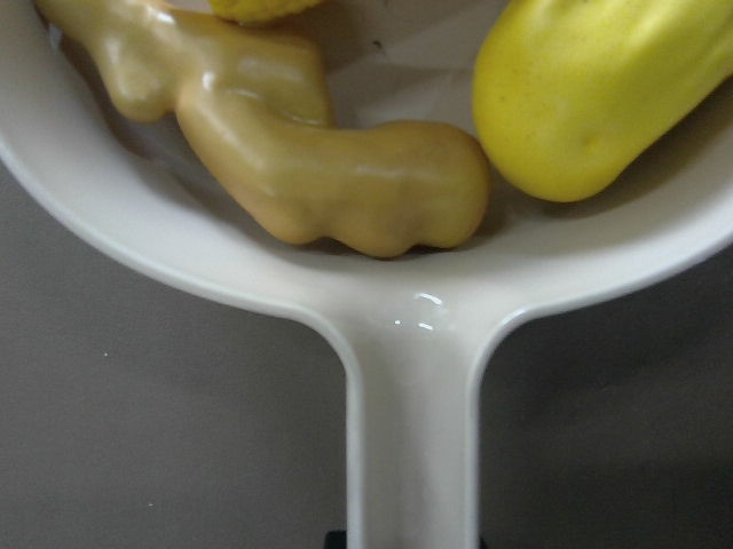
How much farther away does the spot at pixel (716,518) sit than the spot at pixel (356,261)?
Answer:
0.057 meters
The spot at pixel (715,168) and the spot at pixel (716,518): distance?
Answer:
0.150 meters
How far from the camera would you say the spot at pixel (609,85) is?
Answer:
0.120 meters
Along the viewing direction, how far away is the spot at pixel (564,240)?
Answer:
0.148 meters
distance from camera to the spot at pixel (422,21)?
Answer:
0.172 meters
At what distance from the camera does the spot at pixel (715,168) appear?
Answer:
0.138 meters
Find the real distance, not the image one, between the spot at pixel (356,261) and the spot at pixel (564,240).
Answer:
0.058 meters
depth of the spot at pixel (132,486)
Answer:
0.188 meters
